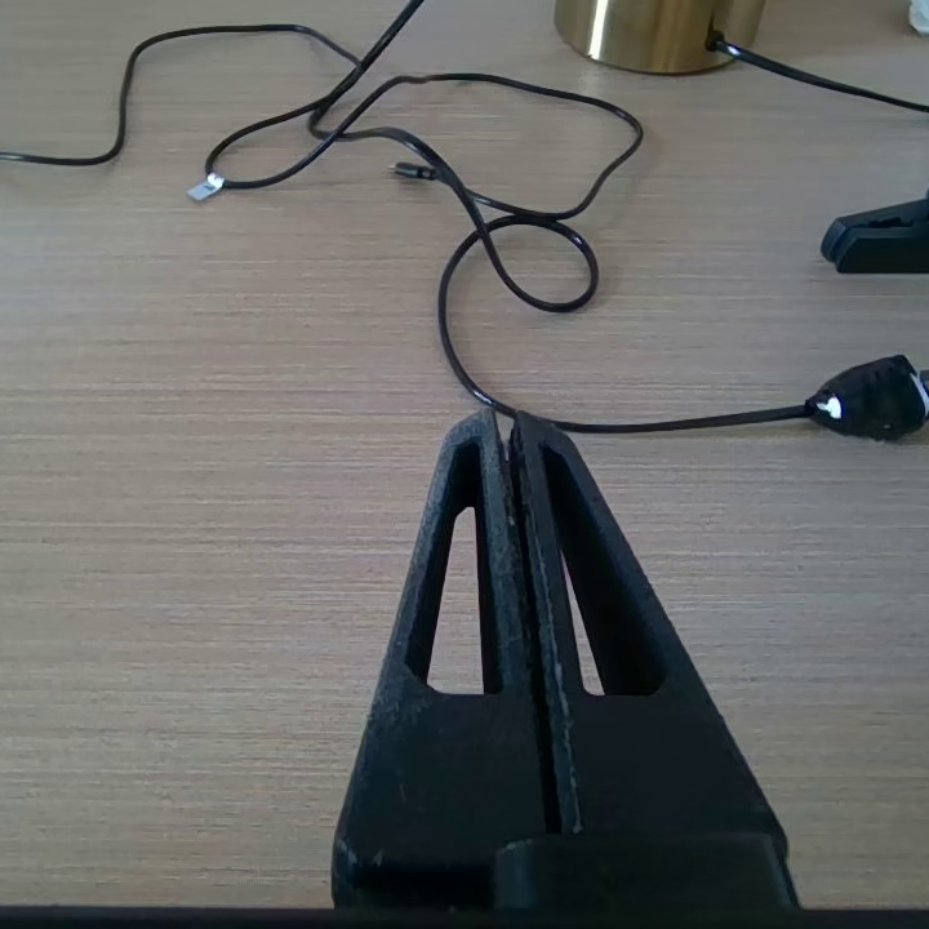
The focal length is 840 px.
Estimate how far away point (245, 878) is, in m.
0.25
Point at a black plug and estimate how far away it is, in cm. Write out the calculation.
Pixel: (876, 404)
Edges: (860, 366), (896, 437)
Apparent size = sqrt((896 - 860)**2 + (437 - 366)**2) = 80 px
Physical size ~ 3.2 cm
Distance = focal length * physical size / apparent size = 840 * 3.2 / 80 = 33.6 cm
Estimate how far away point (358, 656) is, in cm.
28.8
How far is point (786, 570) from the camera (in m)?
0.31
